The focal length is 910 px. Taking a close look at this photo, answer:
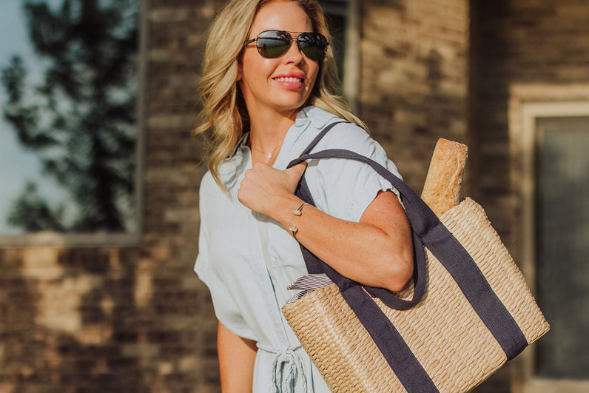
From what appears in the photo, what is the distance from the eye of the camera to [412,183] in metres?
7.10

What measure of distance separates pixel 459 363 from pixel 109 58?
569 centimetres

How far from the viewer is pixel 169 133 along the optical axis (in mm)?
6614

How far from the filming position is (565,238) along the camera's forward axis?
831cm

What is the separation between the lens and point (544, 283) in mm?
8300

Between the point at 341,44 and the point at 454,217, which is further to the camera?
the point at 341,44

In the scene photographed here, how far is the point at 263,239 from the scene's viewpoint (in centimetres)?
199

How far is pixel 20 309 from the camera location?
658 centimetres

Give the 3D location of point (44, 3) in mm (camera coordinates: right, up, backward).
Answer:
(-1927, 1488, -7141)

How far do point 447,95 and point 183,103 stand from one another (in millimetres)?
2179

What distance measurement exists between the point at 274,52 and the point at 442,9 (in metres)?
5.63

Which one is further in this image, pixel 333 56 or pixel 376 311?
pixel 333 56

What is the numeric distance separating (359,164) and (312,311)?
354 mm

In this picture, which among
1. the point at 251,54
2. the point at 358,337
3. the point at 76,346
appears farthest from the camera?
the point at 76,346

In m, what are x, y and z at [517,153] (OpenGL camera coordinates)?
(2.05, 0.39, -8.32)

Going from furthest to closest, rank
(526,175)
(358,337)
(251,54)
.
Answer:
(526,175) > (251,54) > (358,337)

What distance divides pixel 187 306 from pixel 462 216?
4676mm

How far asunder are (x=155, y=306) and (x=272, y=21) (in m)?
4.53

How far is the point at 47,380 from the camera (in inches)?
255

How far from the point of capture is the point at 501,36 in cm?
846

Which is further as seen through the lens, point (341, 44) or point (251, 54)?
point (341, 44)

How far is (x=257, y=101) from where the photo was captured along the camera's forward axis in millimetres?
2173

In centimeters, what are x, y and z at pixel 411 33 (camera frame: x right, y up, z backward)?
(93, 129, -729)
